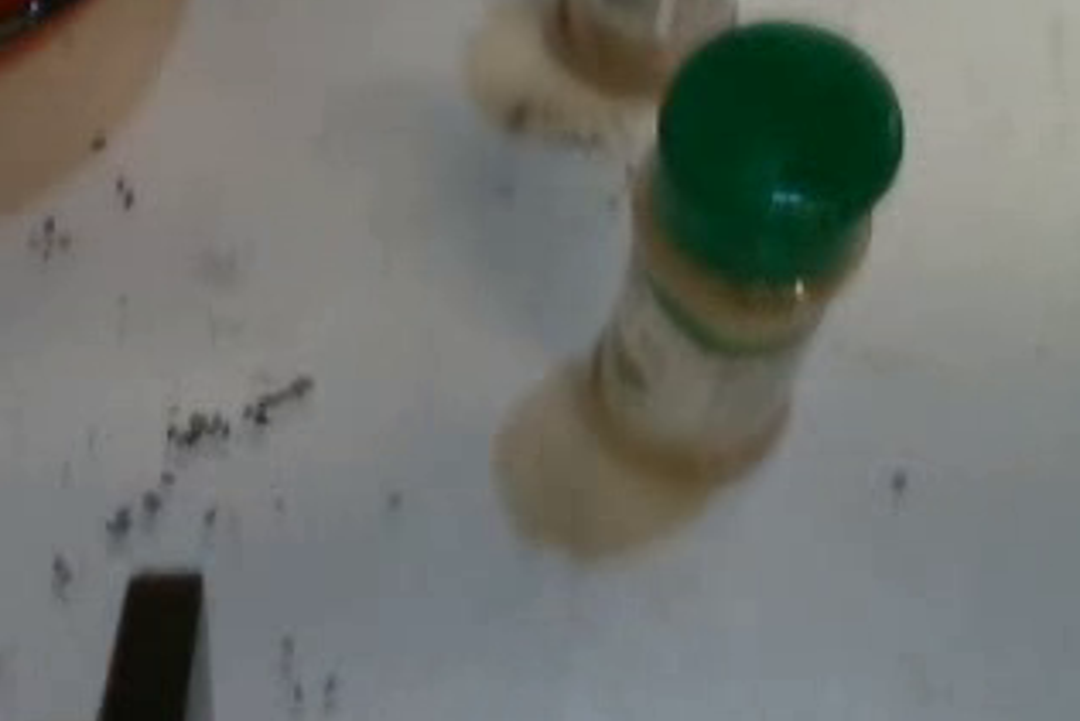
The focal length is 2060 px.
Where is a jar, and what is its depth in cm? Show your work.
Location: (774, 158)
Opposite edges: (634, 202), (843, 287)
Span in the image = sqrt((843 - 634)^2 + (287 - 202)^2) = 226 px
Real span ≈ 3.5 cm
Distance = focal length * real span / span in the image = 2060 * 3.5 / 226 = 31.9 cm
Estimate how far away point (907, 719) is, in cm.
37.0
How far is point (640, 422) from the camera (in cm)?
38.5
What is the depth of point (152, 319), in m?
0.41
